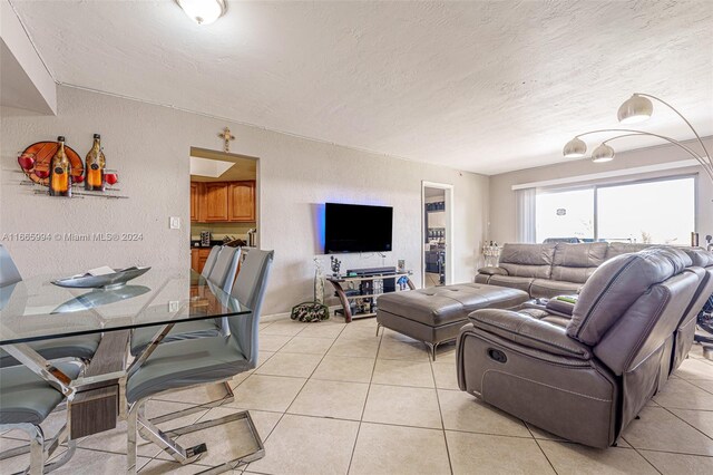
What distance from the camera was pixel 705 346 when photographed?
106 inches

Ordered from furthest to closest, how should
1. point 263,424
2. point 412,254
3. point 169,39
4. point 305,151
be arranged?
point 412,254 → point 305,151 → point 169,39 → point 263,424

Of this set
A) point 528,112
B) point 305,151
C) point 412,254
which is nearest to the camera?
point 528,112

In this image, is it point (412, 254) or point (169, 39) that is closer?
point (169, 39)

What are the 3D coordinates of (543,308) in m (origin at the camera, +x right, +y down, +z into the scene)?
(1.47, 0.56, 2.33)

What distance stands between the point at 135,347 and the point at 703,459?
2.95m

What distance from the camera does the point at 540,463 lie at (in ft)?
4.51

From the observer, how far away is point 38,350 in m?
1.49

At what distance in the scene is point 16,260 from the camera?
2426 mm

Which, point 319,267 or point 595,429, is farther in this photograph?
point 319,267

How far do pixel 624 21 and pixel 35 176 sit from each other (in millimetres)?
4505

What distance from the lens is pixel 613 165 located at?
15.8 feet

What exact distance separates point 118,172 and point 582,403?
153 inches

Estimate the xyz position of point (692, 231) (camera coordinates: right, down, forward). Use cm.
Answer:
(478, -9, 420)

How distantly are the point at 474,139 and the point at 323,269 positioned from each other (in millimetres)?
2788

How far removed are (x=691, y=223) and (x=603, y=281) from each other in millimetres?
4645

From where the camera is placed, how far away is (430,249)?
25.1ft

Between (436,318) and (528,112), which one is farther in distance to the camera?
(528,112)

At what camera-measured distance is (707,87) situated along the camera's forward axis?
2.67 m

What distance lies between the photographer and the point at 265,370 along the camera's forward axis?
7.75 feet

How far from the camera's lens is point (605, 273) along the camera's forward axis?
1368mm

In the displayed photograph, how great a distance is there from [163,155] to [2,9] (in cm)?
145

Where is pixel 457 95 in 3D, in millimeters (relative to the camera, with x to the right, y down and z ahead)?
(970, -1367, 2838)
